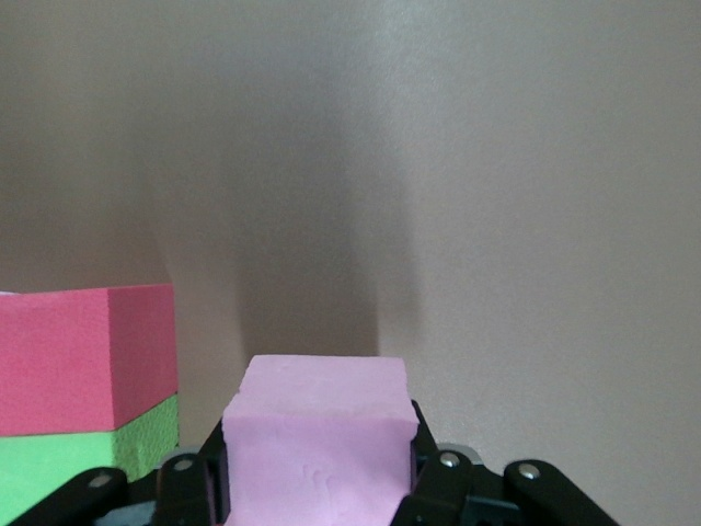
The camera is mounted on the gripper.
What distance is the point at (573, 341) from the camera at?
22.0 cm
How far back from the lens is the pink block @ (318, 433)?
12.6 cm
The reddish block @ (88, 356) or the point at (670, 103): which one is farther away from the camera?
the point at (670, 103)
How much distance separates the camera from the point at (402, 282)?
22.6 cm
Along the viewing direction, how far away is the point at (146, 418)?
19.9 cm
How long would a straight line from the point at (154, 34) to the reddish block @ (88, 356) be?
18.1 cm
